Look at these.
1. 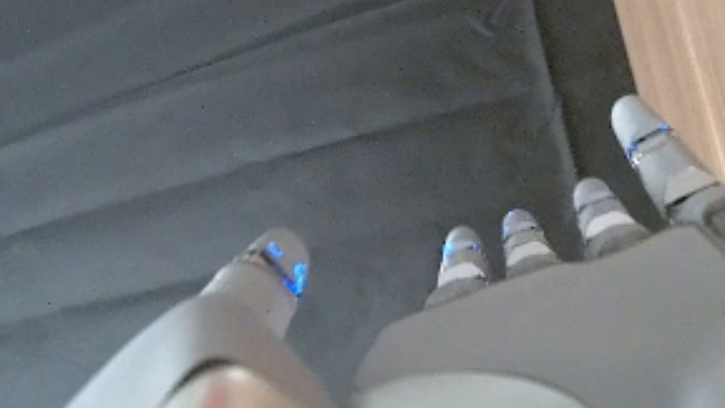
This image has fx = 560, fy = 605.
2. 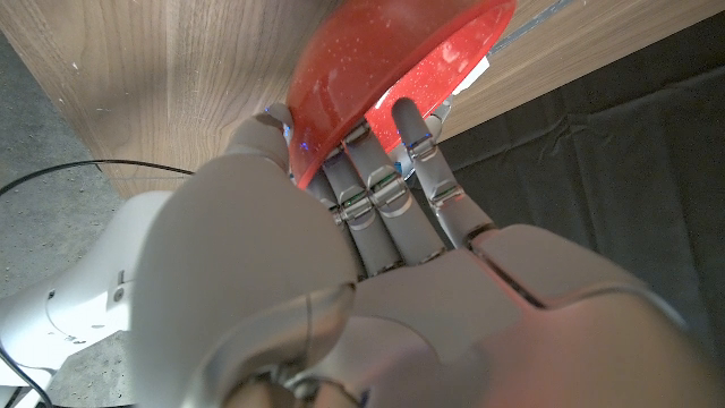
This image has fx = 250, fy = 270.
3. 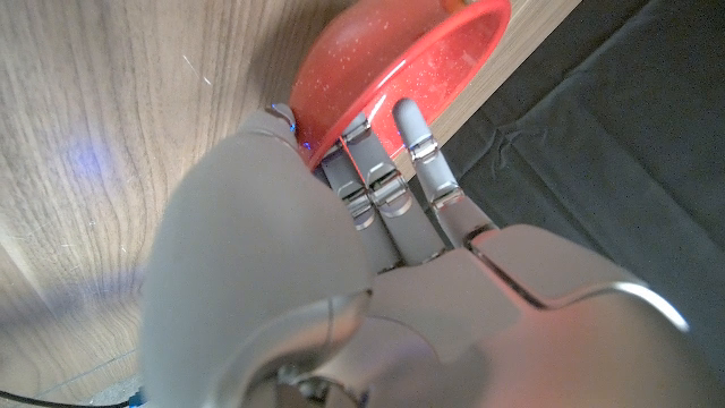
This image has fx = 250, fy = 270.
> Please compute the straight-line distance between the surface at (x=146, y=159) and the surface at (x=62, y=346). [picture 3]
0.341m
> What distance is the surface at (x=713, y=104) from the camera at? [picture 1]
0.282m
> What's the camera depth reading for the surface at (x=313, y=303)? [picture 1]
0.519m
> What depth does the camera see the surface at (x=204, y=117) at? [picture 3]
0.189m
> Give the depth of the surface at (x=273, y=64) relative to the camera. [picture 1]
0.535m
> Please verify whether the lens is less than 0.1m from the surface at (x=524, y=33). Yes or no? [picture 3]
no
